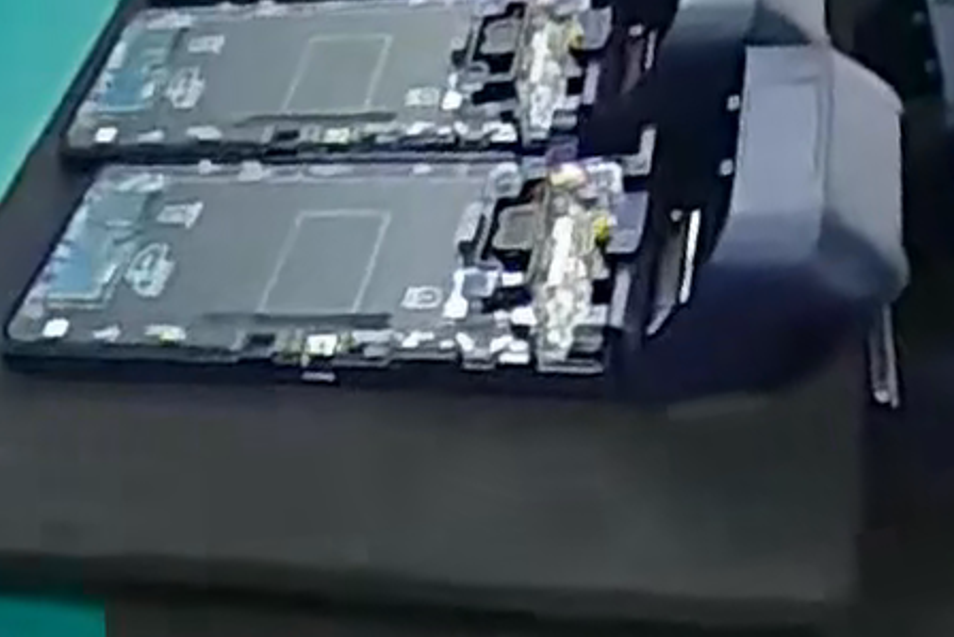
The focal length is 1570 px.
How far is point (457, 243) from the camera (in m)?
0.374
